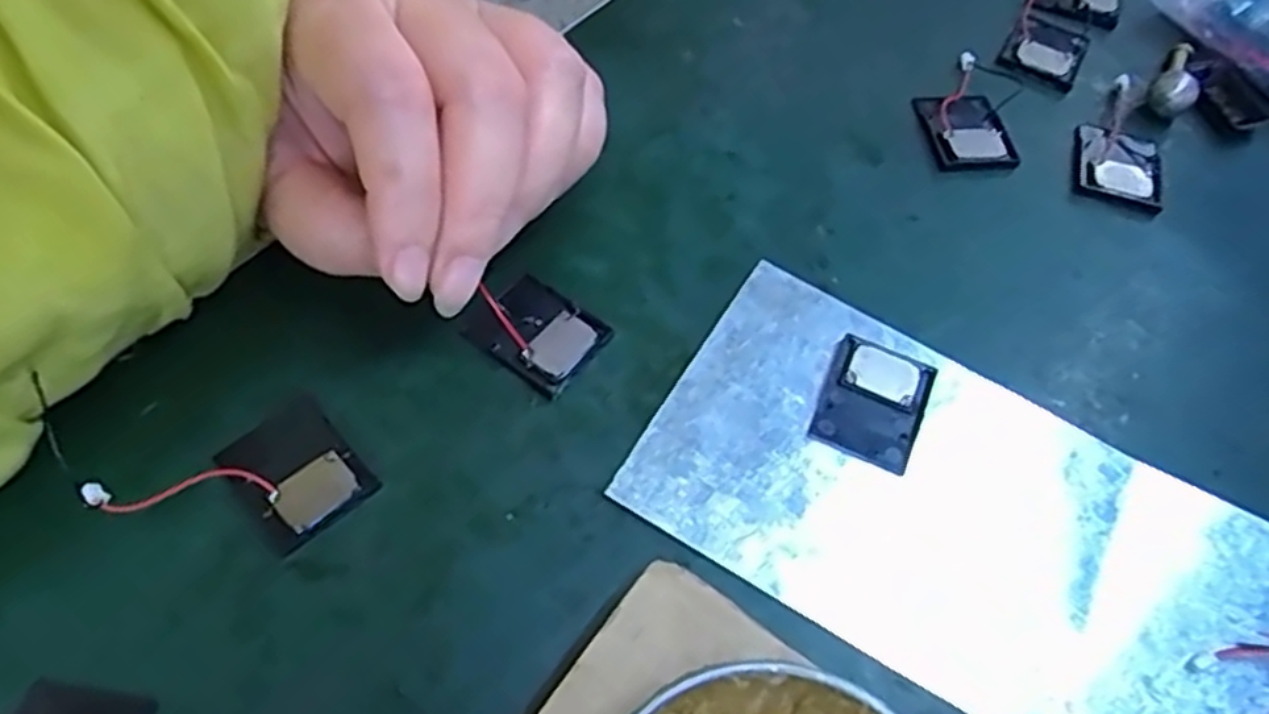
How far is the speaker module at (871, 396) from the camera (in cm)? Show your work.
Endpoints: (894, 351), (853, 456)
Actual size ≈ 2.8 cm
Apparent size = √((894 − 853)² + (456 − 351)²) = 113 px
Focal length ≈ 880 px
Depth = focal length × actual size / apparent size = 880 × 2.8 / 113 = 21.8 cm
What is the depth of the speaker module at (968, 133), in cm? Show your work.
Endpoints: (911, 101), (1019, 163)
Actual size ≈ 3.8 cm
Apparent size = √((1019 − 911)² + (163 − 101)²) = 125 px
Depth = focal length × actual size / apparent size = 880 × 3.8 / 125 = 26.8 cm
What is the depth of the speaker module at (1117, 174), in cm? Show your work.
Endpoints: (1073, 154), (1162, 181)
Actual size ≈ 2.8 cm
Apparent size = √((1162 − 1073)² + (181 − 154)²) = 93 px
Depth = focal length × actual size / apparent size = 880 × 2.8 / 93 = 26.5 cm
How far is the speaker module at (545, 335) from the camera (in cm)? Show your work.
Endpoints: (473, 302), (575, 375)
Actual size ≈ 3.2 cm
Apparent size = √((575 − 473)² + (375 − 302)²) = 125 px
Depth = focal length × actual size / apparent size = 880 × 3.2 / 125 = 22.5 cm
